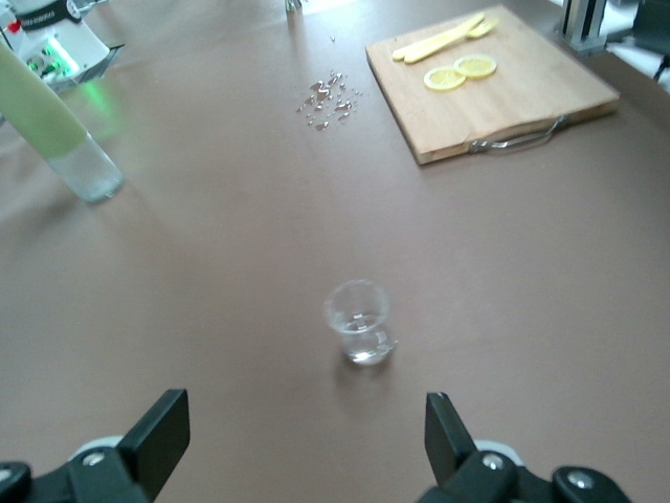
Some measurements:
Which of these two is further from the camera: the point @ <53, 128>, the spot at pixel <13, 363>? I think the point @ <53, 128>.
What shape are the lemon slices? They are round, like flat discs.
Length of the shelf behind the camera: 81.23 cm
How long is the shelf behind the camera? 81.23 cm
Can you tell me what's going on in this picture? A gripper's two dark jaws reach over a brown surface holding a small clear glass, some spilled droplets and a wooden board with yellow slices on it, with part of a robot-like device at the upper left.
